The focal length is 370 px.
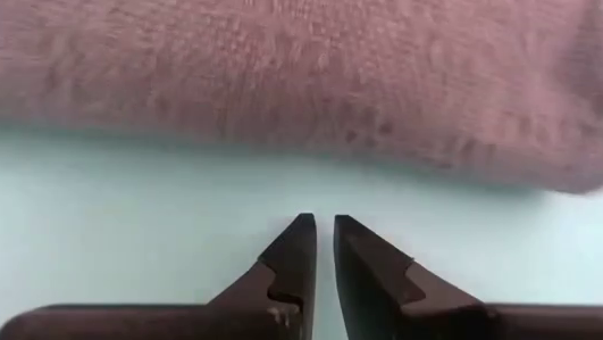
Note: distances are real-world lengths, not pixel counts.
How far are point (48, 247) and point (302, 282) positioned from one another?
90 mm

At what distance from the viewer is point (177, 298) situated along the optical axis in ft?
0.37

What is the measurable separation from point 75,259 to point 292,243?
7.5 cm

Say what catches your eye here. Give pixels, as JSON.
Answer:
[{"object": "towel", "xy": [264, 52]}]

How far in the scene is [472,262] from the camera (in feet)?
0.43

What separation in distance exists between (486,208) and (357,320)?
0.258 ft

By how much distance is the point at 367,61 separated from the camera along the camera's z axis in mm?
94

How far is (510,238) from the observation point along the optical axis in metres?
0.14

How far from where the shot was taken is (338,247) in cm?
9.6

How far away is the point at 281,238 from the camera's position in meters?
0.09

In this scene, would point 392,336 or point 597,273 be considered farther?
point 597,273

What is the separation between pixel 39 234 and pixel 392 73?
0.382 feet

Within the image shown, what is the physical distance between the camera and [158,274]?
0.374 ft

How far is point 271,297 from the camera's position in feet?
0.20

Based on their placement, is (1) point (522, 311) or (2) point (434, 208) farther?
(2) point (434, 208)

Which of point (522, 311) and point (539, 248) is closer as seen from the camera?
point (522, 311)

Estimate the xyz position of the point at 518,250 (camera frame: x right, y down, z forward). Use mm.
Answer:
(77, 29, 135)

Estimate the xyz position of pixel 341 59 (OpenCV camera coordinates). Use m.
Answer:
(0.010, -0.028, 0.093)
